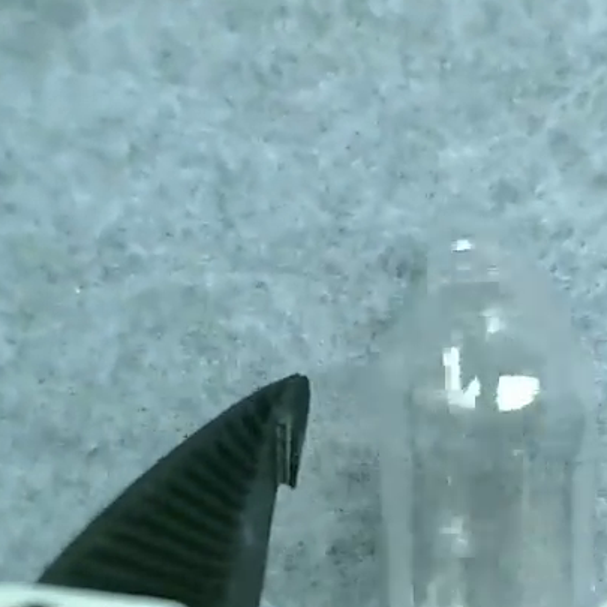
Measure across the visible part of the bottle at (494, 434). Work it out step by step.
Physical size ≈ 4.6 cm
Edge pixels: (385, 434), (592, 434)
Apparent size = 592 − 385 = 207 px
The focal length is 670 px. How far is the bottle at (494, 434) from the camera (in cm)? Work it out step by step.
Distance from the camera = focal length × physical size / apparent size = 670 × 4.6 / 207 = 14.9 cm
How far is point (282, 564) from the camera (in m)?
0.166
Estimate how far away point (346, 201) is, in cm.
13.2
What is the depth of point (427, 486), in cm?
15.6
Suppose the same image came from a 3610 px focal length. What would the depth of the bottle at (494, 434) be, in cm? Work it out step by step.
Distance from the camera = focal length × physical size / apparent size = 3610 × 4.6 / 207 = 80.2 cm
